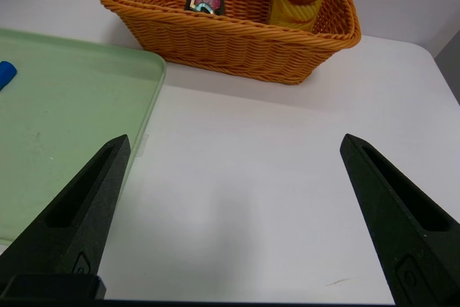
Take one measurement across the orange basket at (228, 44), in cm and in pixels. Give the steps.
Actual size ≈ 25.7 cm
Opposite edges: (139, 42), (358, 42)
Size in the image = 358 − 139 = 219 px
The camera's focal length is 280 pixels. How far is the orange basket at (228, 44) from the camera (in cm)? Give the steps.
Distance from the camera = focal length × actual size ÷ size in the image = 280 × 25.7 ÷ 219 = 32.9 cm
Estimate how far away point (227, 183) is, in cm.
27.4
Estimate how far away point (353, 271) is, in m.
0.233
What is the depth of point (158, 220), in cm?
24.6
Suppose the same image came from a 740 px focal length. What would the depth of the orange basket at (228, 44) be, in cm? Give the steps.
Distance from the camera = focal length × actual size ÷ size in the image = 740 × 25.7 ÷ 219 = 86.8 cm
